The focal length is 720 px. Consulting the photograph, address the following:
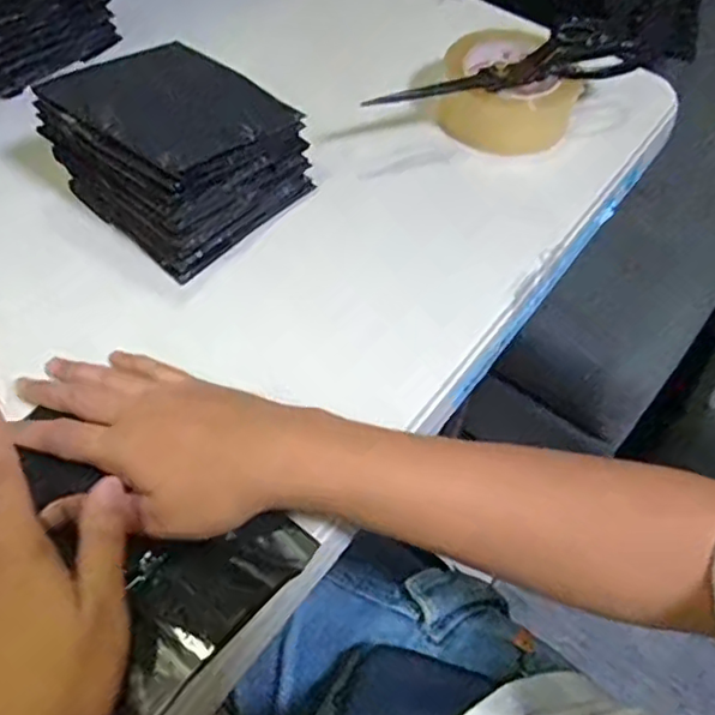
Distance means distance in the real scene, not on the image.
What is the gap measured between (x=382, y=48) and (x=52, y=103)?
1.600ft

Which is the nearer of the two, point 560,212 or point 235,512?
point 235,512

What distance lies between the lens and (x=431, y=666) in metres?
0.49

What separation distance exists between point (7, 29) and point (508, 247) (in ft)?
1.51

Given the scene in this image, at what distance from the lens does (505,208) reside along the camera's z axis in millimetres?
605

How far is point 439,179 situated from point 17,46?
37.9 centimetres

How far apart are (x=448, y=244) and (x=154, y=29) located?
0.56 metres

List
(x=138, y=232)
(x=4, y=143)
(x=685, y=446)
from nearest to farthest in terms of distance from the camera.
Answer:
(x=138, y=232)
(x=4, y=143)
(x=685, y=446)

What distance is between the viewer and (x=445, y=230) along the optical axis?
605 millimetres

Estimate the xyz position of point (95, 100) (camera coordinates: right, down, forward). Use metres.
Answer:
(-0.172, -0.169, 0.462)

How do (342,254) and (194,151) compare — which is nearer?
(194,151)

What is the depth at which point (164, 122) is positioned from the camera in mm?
468

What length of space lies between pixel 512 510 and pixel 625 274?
69.7cm

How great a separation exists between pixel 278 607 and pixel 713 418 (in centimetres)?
77.0

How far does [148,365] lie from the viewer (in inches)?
18.02

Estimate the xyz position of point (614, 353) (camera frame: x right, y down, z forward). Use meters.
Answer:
(0.351, -0.007, 0.989)

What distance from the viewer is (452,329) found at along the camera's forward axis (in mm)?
623

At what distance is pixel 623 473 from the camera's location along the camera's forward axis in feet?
1.31

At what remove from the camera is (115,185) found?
0.50m

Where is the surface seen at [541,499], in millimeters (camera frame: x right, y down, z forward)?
(97, 75, 387)

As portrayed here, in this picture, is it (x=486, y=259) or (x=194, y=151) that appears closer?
(x=194, y=151)

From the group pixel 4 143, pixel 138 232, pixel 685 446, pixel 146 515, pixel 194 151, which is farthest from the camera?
pixel 685 446

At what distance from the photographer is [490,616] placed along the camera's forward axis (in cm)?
55.5
